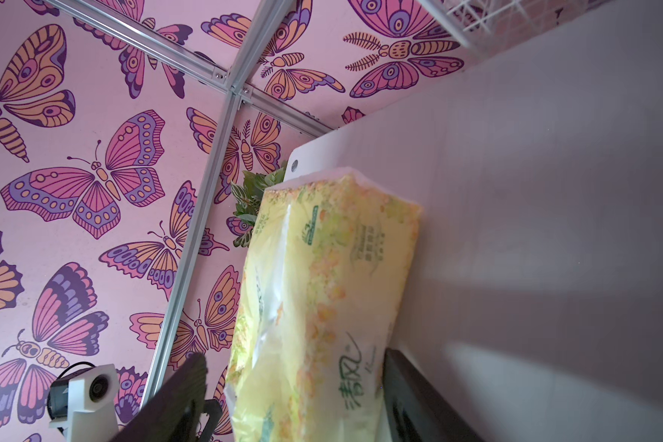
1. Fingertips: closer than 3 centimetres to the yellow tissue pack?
No.
